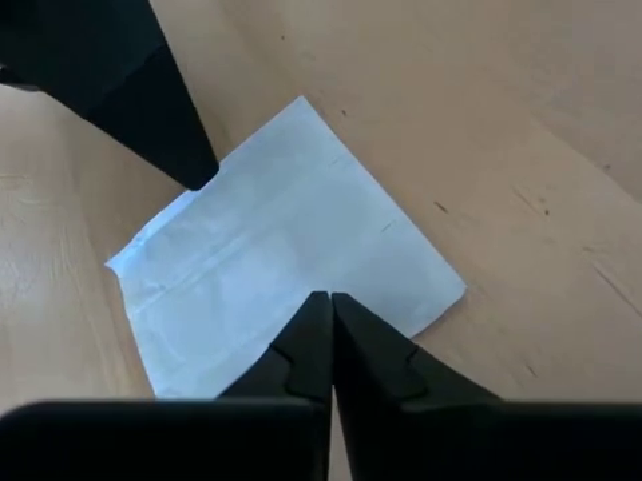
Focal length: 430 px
1. Need depth of the spot at pixel (626, 249) from the camera.
The camera is 0.101 m from the spot at pixel (626, 249).
2. Which one is farther, camera-wise: the spot at pixel (15, 337) or the spot at pixel (203, 277)?
It would be the spot at pixel (15, 337).
3. distance camera the spot at pixel (60, 275)
It's about 0.160 m away.
